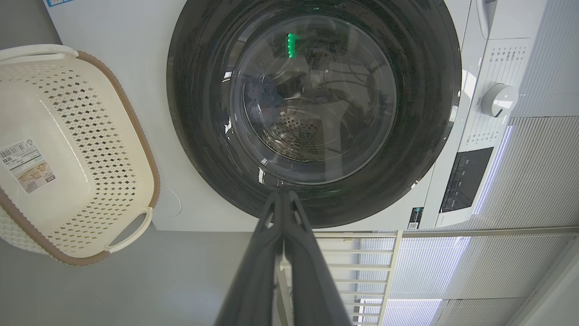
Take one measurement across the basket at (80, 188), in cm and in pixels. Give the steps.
Real span ≈ 28.9 cm
Edges: (80, 51), (80, 264)
Apparent span = 264 - 51 = 213 px
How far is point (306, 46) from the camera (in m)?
0.34
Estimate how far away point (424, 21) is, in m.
0.27
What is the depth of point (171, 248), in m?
0.66
